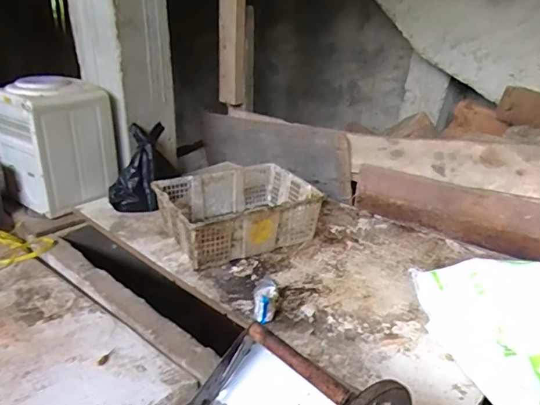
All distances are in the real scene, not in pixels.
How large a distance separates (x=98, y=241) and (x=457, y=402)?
3.972 feet

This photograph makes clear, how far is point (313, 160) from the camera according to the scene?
1849 millimetres

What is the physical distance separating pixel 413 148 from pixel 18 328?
130.5cm

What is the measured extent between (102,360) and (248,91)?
55.73 inches

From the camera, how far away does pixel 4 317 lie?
1.162m

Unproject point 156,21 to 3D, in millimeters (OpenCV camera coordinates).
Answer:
(-419, -668, 1664)

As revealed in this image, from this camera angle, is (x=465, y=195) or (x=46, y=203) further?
(x=46, y=203)

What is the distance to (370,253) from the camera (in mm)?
1421

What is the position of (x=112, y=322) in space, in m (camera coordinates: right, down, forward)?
(-0.401, 0.306, 1.151)

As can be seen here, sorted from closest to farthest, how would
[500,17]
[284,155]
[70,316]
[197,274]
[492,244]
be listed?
1. [70,316]
2. [197,274]
3. [492,244]
4. [284,155]
5. [500,17]

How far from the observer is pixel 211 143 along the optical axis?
2212mm

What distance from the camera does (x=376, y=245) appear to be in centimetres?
147.1

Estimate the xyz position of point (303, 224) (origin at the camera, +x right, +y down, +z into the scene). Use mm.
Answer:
(110, 74, 1491)

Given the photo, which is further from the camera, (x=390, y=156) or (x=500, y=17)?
(x=500, y=17)

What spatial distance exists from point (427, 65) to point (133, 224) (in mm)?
2021

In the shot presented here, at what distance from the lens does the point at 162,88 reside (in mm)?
1721

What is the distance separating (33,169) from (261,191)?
0.815 meters

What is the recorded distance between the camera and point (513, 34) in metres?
2.209

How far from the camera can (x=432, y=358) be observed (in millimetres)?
1012

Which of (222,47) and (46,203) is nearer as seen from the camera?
(46,203)

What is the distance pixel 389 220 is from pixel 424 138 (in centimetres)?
31.6

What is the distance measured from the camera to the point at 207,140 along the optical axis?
2.200 meters

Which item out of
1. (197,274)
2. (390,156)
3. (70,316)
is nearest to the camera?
(70,316)
